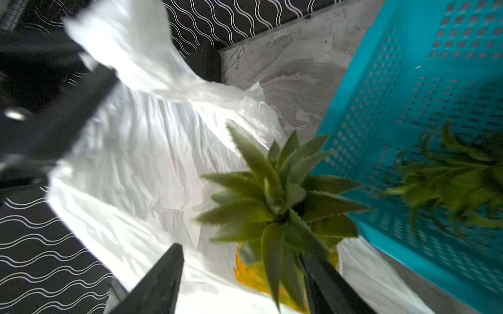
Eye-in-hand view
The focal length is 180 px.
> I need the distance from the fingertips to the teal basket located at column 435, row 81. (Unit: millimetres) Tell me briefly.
Close to 329 mm.
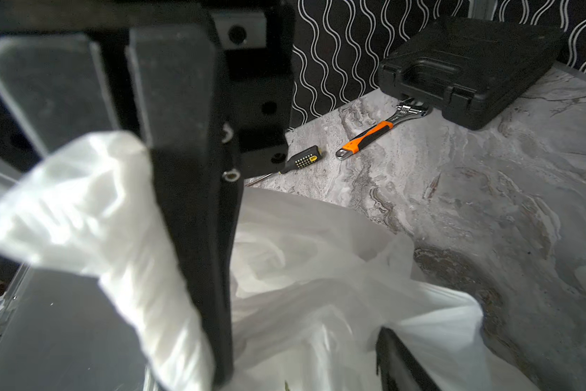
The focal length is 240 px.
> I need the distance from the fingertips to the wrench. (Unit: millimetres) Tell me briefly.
Close to 418 mm.
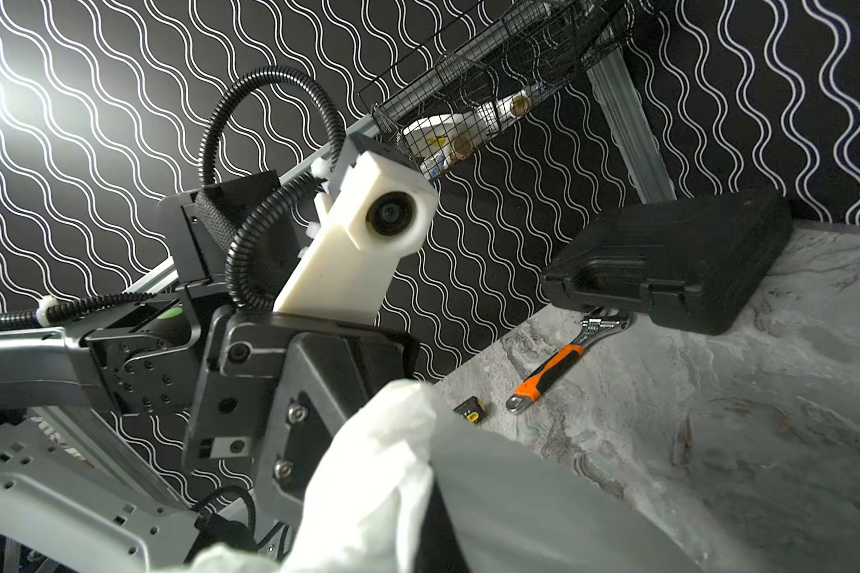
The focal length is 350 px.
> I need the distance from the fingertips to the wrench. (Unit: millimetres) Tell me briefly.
Close to 411 mm.
